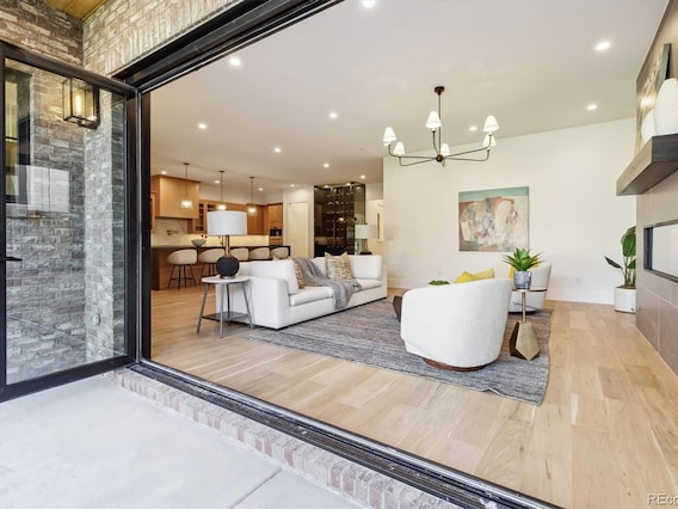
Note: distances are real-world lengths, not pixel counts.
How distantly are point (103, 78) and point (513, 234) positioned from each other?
5.93m

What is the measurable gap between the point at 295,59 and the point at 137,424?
322 cm

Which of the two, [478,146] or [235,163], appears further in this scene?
[235,163]

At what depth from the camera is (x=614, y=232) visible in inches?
207

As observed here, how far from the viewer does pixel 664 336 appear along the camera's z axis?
2.84 metres

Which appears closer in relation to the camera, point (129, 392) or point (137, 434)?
point (137, 434)

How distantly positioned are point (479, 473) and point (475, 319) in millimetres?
1187

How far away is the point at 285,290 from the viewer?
13.0 ft

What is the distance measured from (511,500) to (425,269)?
5847 millimetres

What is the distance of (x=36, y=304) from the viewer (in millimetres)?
2413

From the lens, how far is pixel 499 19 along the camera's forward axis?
275 centimetres

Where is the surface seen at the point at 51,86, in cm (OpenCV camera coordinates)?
(-195, -114, 239)

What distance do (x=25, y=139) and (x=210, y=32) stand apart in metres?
1.45

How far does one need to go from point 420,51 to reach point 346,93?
1.12m

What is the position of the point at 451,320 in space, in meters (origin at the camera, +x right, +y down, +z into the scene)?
(0.82, 0.48, 2.53)

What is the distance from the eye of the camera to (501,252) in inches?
239

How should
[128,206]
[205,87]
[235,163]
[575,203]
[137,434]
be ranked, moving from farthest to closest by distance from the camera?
1. [235,163]
2. [575,203]
3. [205,87]
4. [128,206]
5. [137,434]

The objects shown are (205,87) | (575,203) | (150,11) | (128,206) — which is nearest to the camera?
(150,11)

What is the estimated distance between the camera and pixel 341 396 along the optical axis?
2259mm

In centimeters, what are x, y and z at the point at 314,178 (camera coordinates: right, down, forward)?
(-65, -203, 940)

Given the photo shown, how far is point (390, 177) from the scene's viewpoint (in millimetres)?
7278

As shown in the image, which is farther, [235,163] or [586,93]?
[235,163]

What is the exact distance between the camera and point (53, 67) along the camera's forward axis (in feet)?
7.31
